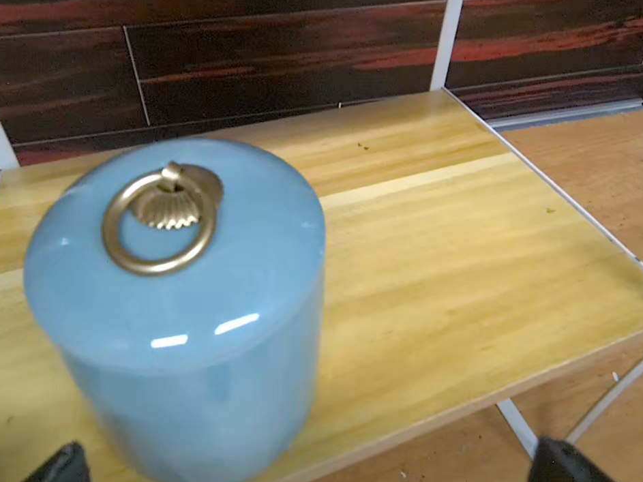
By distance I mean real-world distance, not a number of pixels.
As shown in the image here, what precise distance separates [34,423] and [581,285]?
222 mm

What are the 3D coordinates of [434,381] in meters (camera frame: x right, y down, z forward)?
(0.041, 0.048, 0.176)

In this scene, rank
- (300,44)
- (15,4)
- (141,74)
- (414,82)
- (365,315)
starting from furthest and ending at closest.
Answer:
(414,82) > (300,44) > (141,74) > (15,4) > (365,315)

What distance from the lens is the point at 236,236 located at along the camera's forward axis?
0.323ft

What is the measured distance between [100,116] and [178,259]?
428 millimetres

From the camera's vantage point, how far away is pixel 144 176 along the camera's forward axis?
107 mm

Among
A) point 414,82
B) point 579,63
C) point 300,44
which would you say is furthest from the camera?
point 579,63

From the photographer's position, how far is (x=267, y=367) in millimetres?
103

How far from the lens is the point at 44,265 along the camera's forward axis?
0.335 ft

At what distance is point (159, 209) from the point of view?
0.100 metres

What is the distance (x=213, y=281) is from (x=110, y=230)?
0.026 metres

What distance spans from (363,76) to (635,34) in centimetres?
38.3

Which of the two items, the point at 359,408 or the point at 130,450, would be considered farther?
the point at 359,408

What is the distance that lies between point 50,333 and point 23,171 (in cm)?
19.2

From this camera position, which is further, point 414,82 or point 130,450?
point 414,82

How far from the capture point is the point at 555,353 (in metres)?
0.187

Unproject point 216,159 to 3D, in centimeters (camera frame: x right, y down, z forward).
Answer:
(-2.6, -1.9, 11.3)

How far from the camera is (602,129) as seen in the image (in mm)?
594

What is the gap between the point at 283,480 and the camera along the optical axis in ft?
0.498

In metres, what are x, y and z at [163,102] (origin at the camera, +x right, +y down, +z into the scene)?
(-0.164, -0.135, 0.462)

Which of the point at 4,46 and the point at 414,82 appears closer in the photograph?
the point at 4,46

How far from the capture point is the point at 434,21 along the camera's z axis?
0.495 meters

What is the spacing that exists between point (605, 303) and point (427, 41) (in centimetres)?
38.9
